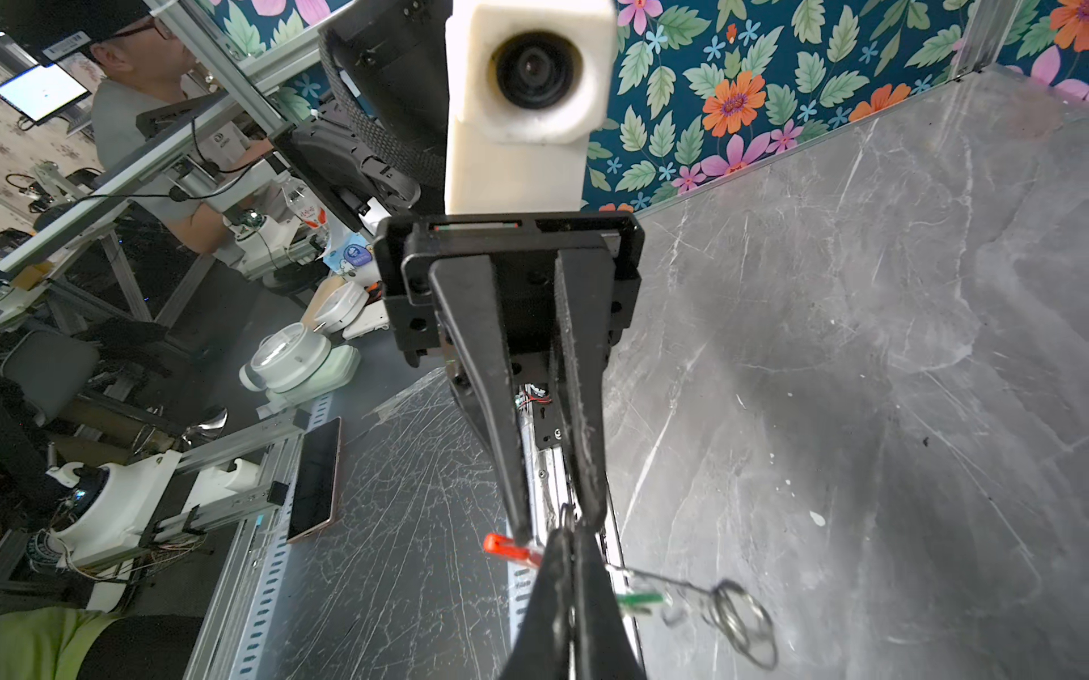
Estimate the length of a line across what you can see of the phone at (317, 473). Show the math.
Actual size ≈ 16.1 cm
Endpoints: (310, 534), (323, 423)
Size in the image = √((323 − 310)² + (534 − 423)²) = 112 px
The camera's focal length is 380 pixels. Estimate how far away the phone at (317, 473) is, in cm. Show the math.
Depth = focal length × actual size / size in the image = 380 × 16.1 / 112 = 54.6 cm
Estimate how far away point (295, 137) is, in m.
0.318
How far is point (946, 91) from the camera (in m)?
0.591
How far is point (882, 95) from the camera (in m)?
0.661
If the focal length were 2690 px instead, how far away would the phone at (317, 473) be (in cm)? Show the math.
Depth = focal length × actual size / size in the image = 2690 × 16.1 / 112 = 386.7 cm
